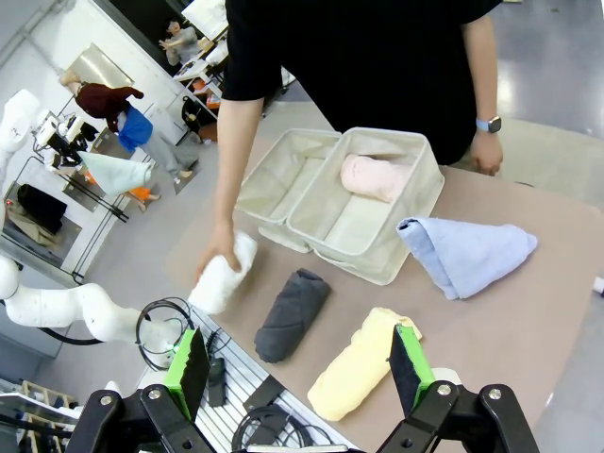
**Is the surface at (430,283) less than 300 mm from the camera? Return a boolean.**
false

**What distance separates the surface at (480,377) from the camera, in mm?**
about 486 mm

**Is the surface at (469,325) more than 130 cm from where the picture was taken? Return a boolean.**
false

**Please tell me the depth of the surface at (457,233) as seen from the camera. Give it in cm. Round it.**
about 49 cm

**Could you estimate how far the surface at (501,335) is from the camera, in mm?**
about 494 mm

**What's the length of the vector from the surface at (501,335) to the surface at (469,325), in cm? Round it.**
about 7 cm

